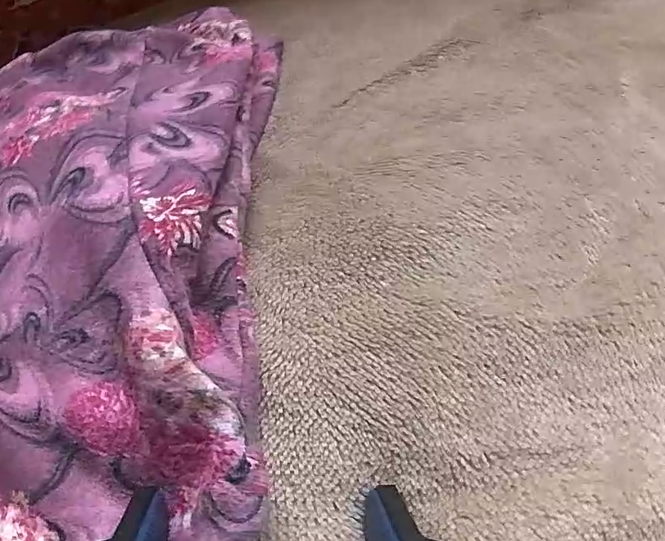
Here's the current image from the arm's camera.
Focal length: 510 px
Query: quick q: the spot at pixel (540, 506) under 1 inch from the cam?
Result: No.
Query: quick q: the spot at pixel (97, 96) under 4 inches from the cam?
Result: No.
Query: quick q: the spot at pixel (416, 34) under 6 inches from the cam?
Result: No.
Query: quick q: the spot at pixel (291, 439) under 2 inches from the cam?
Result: No.
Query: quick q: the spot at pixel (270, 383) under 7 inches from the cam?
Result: Yes.
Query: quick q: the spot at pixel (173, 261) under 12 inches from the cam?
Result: Yes.
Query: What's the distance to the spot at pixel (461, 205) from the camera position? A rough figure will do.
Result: 6 inches.
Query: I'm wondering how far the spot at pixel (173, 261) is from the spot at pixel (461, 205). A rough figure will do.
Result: 3 inches.
